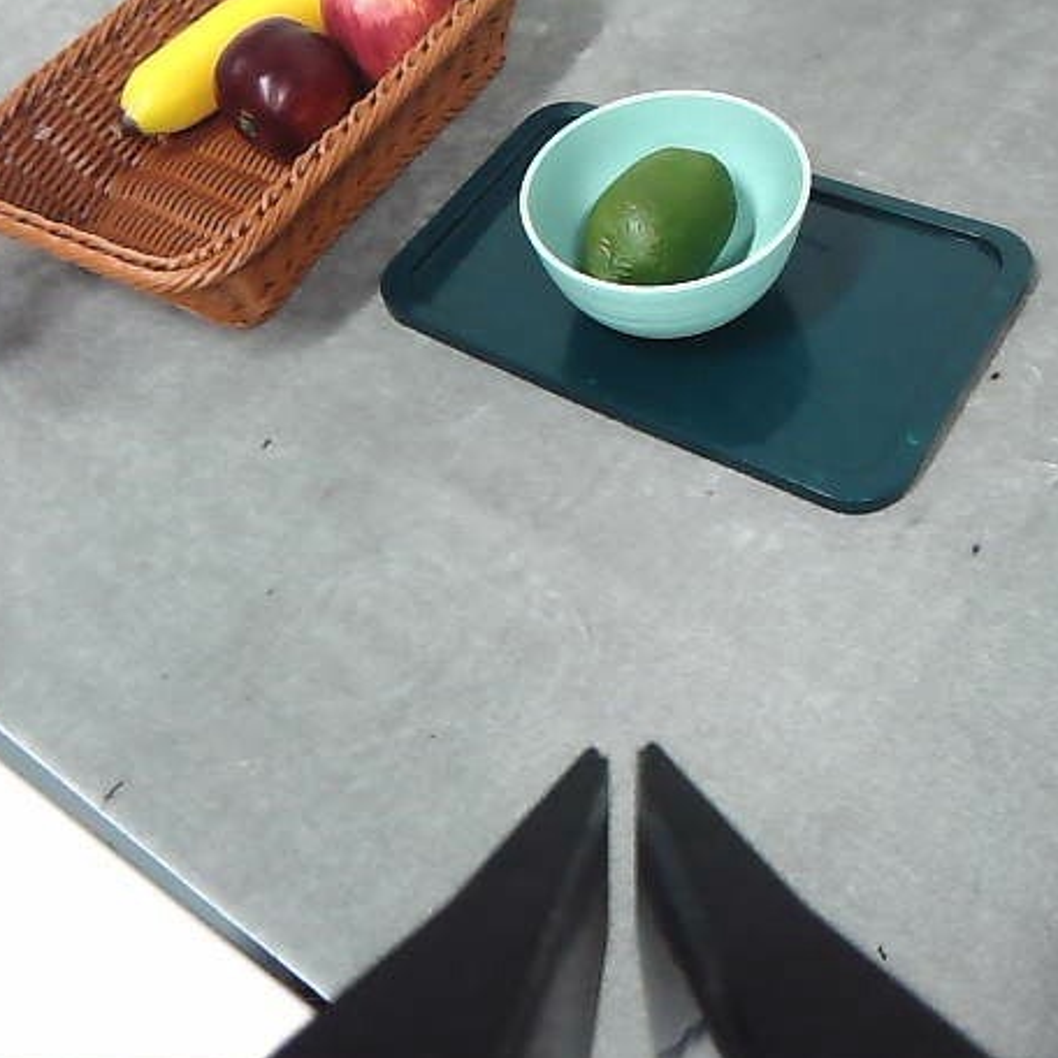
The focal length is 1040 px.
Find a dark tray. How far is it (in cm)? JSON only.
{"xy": [878, 349], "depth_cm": 44.4}
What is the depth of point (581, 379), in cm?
45.6
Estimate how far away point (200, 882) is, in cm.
36.1
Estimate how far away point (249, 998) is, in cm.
33.9
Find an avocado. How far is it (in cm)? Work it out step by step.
Location: (657, 216)
Endpoints: (585, 215), (736, 215)
Size in the image = 736 - 585 = 151 px
True size ~ 6.3 cm
Depth = focal length * true size / size in the image = 1040 * 6.3 / 151 = 43.4 cm
